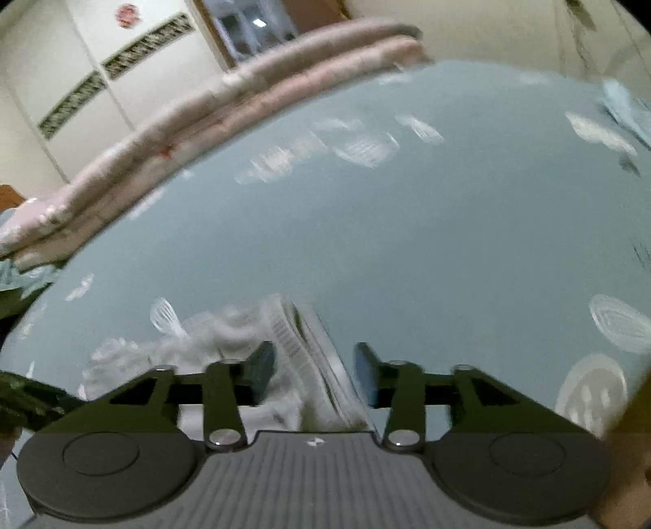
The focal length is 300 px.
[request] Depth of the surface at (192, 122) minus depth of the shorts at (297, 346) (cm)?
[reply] 52.5 centimeters
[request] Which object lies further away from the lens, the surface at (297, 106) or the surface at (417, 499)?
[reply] the surface at (297, 106)
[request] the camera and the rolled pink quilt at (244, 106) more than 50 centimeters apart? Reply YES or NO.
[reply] YES
